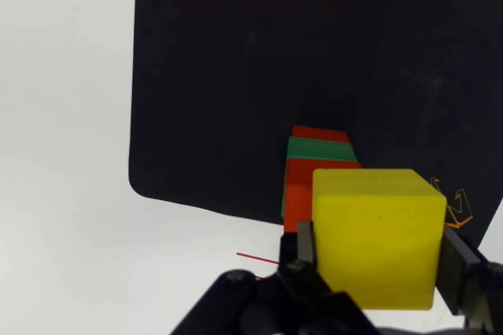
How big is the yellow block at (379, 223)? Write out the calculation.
True size ≈ 6.1 cm
Edge pixels: (379, 169), (379, 308)
Size in the image = 308 − 169 = 139 px
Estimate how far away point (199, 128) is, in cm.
36.9
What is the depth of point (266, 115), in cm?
36.4
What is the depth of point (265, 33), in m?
0.337
